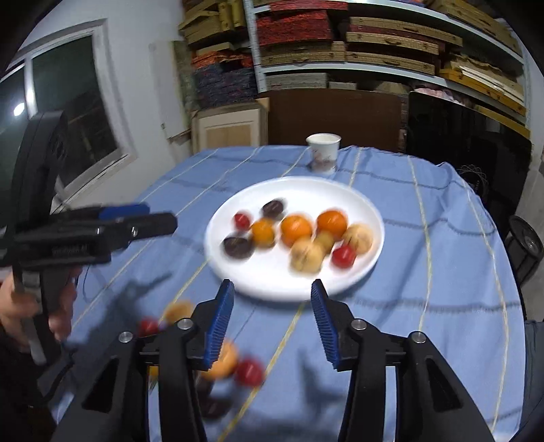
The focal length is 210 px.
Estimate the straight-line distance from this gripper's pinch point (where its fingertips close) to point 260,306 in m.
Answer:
0.12

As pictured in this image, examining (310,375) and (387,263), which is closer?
(310,375)

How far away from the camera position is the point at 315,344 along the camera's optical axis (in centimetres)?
19.5

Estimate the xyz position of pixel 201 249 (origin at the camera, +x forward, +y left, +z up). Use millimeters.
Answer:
(323, 116, -28)

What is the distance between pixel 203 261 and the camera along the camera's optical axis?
304mm

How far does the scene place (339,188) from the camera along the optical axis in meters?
0.35

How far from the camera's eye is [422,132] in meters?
0.83

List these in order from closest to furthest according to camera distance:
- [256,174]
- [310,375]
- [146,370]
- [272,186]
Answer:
[146,370]
[310,375]
[272,186]
[256,174]

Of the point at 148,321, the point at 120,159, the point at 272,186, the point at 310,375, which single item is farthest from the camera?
the point at 120,159

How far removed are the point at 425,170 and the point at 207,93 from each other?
161.0 cm

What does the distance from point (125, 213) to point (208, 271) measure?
146 millimetres

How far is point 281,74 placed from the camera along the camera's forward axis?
1.07 meters

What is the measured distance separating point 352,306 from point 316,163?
33.5cm

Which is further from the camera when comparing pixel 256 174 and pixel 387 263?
pixel 256 174

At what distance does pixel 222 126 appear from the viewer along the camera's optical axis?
1318 mm

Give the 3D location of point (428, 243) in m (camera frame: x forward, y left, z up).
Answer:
(0.249, -0.229, -0.017)

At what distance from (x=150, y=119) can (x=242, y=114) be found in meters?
0.67

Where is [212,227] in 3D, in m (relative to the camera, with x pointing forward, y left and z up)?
(0.307, 0.092, 0.006)

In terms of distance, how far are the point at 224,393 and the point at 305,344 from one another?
0.331ft

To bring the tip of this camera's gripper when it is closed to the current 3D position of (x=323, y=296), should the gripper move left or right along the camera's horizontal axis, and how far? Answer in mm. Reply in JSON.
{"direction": "right", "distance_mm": 24}

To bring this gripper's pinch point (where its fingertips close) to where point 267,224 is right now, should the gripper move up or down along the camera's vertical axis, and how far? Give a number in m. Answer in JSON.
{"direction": "up", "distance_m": 0.046}

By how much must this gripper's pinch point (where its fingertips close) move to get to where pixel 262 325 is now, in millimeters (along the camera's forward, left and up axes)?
(91, 14, -69)

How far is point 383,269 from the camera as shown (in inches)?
9.86

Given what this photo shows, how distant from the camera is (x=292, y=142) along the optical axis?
126.2 centimetres

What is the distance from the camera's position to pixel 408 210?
0.33 metres

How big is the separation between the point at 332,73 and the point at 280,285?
131.0 centimetres

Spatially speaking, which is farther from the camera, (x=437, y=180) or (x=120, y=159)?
(x=120, y=159)
